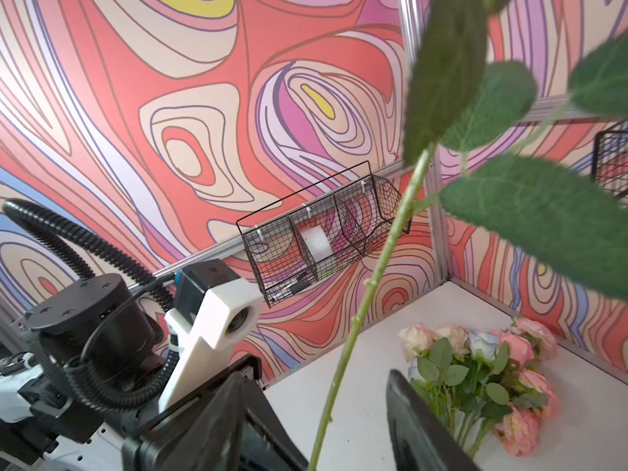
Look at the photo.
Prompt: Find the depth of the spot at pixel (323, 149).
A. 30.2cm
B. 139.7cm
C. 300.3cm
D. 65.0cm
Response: D

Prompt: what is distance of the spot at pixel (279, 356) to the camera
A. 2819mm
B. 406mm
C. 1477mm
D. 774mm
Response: D

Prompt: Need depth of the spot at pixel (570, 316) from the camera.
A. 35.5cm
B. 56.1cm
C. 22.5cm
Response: B

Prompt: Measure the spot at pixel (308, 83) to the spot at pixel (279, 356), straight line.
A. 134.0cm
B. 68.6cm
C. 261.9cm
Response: B

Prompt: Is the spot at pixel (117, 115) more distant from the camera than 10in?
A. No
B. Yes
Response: B

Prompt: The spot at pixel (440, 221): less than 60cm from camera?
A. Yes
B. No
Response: B

